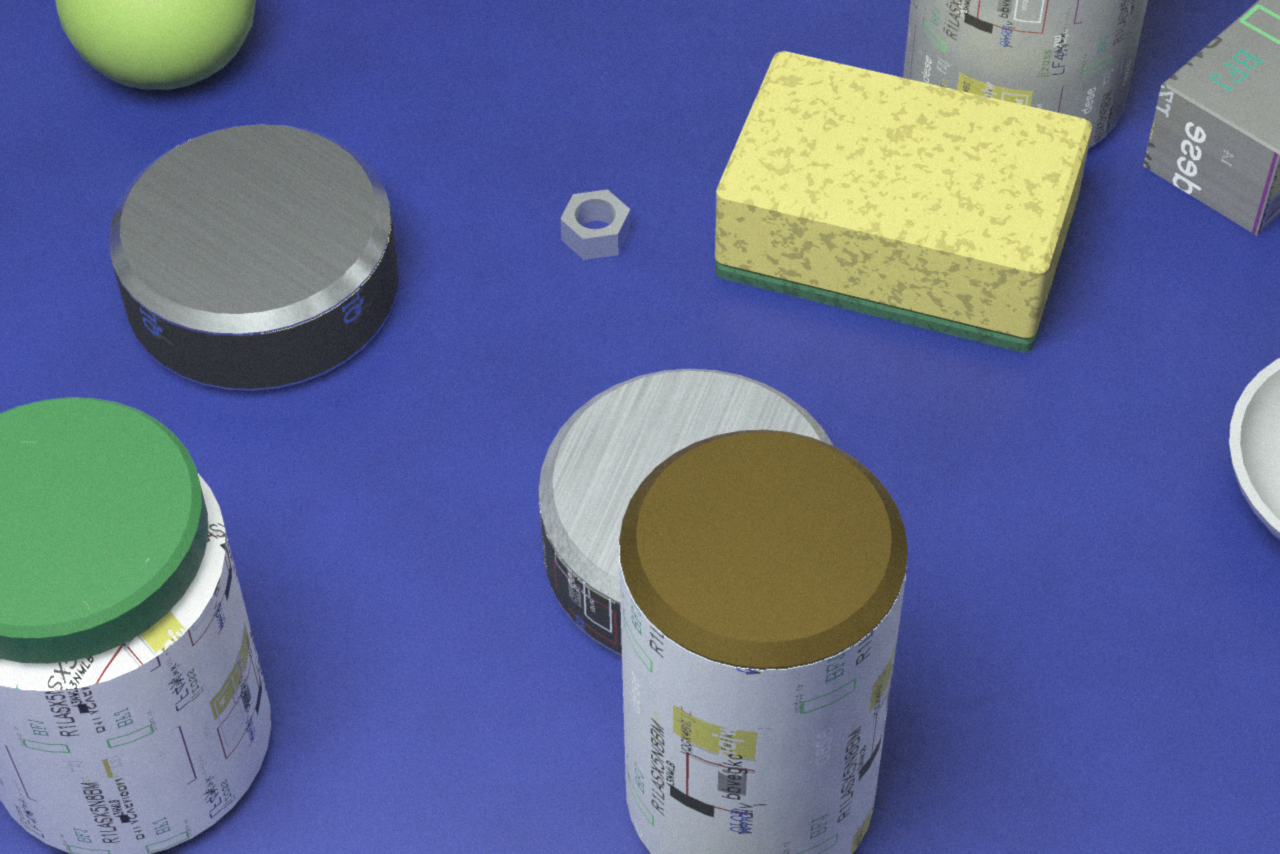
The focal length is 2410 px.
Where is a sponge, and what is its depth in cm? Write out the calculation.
Location: (900, 200)
Endpoints: (731, 157), (1066, 238)
Size in pixels = √((1066 − 731)² + (238 − 157)²) = 345 px
Actual size ≈ 10.4 cm
Depth = focal length × actual size / size in pixels = 2410 × 10.4 / 345 = 72.6 cm
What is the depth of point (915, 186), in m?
0.724
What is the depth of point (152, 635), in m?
0.566
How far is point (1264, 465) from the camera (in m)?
0.700
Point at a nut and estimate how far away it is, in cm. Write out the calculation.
Location: (595, 211)
Endpoints: (561, 225), (629, 225)
Size in pixels = 629 − 561 = 68 px
Actual size ≈ 2.1 cm
Depth = focal length × actual size / size in pixels = 2410 × 2.1 / 68 = 74.4 cm
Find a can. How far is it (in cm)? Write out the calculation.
Location: (255, 256)
Endpoints: (119, 287), (392, 227)
Size in pixels = √((392 − 119)² + (287 − 227)²) = 280 px
Actual size ≈ 8.3 cm
Depth = focal length × actual size / size in pixels = 2410 × 8.3 / 280 = 71.4 cm
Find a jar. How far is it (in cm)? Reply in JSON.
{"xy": [118, 635], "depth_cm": 55.7}
